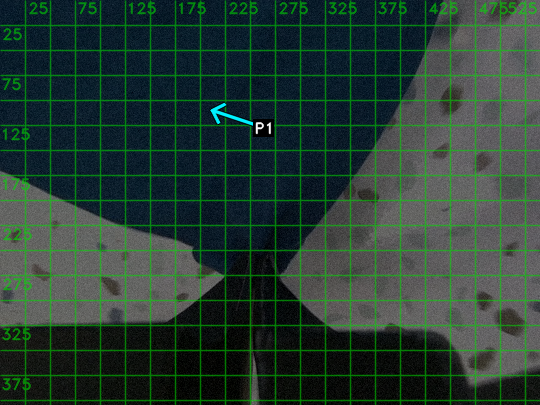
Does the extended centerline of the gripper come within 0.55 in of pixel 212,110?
No

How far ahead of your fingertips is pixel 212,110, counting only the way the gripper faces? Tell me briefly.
Close to 4.4 in.

